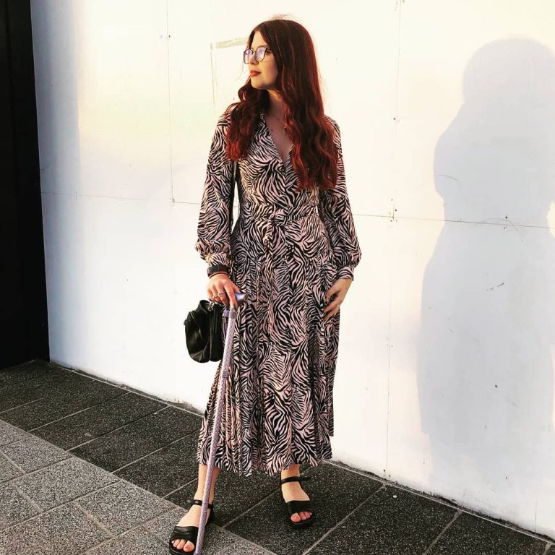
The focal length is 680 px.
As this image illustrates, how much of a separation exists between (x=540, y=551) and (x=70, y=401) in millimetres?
2670

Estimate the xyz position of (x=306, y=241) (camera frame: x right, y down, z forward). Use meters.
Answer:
(0.10, -0.13, 2.44)

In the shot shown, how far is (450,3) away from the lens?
255 centimetres

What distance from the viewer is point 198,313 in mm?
2346

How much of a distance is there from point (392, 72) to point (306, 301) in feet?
3.39

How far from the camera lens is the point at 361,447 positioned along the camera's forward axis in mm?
3123

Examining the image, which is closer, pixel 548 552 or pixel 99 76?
pixel 548 552

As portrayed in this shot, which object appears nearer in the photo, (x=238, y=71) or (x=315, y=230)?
(x=315, y=230)

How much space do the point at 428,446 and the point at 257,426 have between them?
2.69ft

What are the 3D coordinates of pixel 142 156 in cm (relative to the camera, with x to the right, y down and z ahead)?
(-77, -69, 386)

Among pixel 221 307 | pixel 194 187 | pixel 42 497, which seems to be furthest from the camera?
pixel 194 187

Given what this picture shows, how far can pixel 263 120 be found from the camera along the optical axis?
243 centimetres

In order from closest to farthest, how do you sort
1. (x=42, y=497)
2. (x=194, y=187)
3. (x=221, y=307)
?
1. (x=221, y=307)
2. (x=42, y=497)
3. (x=194, y=187)

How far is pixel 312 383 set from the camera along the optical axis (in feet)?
8.41

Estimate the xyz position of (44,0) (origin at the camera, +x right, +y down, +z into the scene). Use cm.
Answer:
(-147, -175, 429)

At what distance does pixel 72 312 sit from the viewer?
4.55 m

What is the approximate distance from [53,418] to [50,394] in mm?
392

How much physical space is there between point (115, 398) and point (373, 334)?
1789mm

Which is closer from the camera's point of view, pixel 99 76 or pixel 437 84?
pixel 437 84

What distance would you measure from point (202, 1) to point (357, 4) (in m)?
0.95

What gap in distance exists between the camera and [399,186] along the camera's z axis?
2814 mm

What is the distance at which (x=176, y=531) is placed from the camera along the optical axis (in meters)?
2.51

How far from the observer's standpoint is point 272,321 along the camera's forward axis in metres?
2.44
